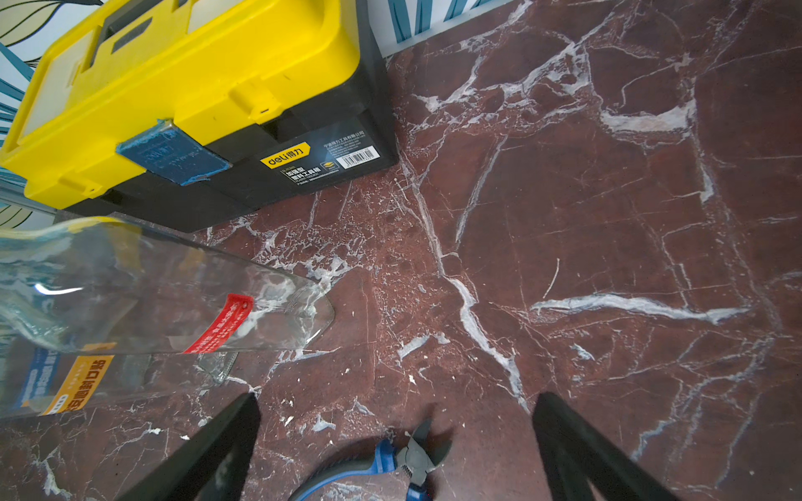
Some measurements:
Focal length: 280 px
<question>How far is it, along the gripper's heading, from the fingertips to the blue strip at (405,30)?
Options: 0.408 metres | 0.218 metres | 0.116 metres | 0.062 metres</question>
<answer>0.408 metres</answer>
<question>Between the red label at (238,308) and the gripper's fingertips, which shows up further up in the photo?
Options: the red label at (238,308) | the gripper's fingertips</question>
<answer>the red label at (238,308)</answer>
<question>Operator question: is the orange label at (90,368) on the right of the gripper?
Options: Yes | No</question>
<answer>No</answer>
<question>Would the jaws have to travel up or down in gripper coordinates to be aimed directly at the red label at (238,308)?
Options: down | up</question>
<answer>down</answer>
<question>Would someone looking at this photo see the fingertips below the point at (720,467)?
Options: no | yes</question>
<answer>no</answer>
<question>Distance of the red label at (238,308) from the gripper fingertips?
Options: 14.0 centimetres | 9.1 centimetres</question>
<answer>14.0 centimetres</answer>
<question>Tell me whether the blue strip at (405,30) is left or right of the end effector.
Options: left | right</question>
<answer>right</answer>
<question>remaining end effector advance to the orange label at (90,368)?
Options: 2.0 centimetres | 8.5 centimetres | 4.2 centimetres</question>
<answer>8.5 centimetres</answer>
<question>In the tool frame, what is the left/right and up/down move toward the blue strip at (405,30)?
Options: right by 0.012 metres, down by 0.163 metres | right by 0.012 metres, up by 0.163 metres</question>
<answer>right by 0.012 metres, up by 0.163 metres</answer>
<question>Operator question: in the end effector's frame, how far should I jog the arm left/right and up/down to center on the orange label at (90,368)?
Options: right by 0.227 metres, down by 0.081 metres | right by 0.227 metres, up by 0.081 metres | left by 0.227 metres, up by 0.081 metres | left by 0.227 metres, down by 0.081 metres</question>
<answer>left by 0.227 metres, down by 0.081 metres</answer>
